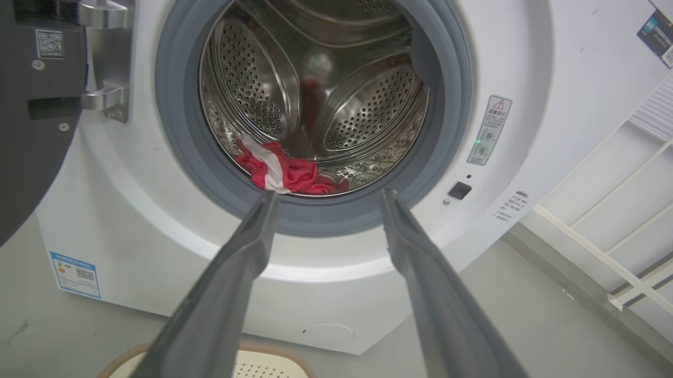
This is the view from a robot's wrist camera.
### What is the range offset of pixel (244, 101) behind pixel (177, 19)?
435 millimetres

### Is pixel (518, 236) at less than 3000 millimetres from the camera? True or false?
True

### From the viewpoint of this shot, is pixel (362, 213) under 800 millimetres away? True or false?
True

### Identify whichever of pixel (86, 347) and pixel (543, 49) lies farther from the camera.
Pixel (86, 347)

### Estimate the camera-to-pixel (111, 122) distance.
284 millimetres

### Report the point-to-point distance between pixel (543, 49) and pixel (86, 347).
767 millimetres

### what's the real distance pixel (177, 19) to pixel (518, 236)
1757 millimetres

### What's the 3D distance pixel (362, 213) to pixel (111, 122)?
325 millimetres

